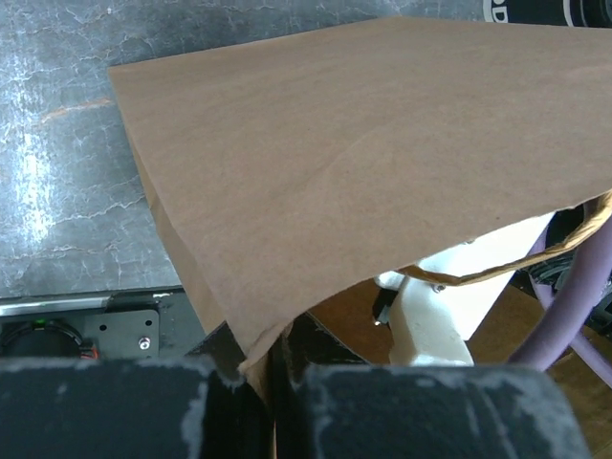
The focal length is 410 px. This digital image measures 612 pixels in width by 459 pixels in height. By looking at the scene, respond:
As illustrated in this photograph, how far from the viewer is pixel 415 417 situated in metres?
0.031

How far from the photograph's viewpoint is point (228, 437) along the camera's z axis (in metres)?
0.046

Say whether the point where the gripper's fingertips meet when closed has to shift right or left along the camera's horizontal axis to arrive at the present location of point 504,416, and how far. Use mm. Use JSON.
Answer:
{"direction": "right", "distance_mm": 27}

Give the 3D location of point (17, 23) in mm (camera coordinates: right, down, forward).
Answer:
(-201, -144, 273)

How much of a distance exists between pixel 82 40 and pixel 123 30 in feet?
0.101

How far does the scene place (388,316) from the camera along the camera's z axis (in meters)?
0.154

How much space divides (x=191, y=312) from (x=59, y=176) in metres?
0.172

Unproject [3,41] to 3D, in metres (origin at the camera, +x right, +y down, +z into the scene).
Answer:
(-0.211, -0.132, 0.272)

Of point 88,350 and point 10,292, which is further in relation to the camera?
point 88,350

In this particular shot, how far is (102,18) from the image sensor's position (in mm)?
294

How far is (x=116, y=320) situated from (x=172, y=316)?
0.052 metres

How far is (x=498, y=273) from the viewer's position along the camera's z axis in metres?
0.140

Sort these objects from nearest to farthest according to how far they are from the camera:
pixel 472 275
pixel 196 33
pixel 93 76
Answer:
pixel 472 275
pixel 93 76
pixel 196 33

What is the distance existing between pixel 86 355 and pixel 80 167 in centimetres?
16.9

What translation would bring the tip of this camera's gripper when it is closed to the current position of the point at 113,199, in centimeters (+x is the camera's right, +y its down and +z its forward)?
(-15.1, -4.5, 19.0)

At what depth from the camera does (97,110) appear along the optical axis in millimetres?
312

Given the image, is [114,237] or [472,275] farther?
[114,237]

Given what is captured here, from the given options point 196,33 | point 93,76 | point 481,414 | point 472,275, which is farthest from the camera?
point 196,33

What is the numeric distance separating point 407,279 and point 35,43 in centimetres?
30.5

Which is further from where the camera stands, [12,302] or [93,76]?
[12,302]

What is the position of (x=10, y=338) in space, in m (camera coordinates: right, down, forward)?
(-0.246, 0.090, 0.325)

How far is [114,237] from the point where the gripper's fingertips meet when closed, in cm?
25.4

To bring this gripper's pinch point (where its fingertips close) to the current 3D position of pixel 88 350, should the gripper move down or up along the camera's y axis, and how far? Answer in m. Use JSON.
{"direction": "down", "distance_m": 0.091}

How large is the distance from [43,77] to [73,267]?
0.154 metres

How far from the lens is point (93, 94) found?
307mm

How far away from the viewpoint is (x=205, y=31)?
1.074 feet

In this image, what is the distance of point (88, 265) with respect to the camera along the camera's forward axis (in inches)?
13.68
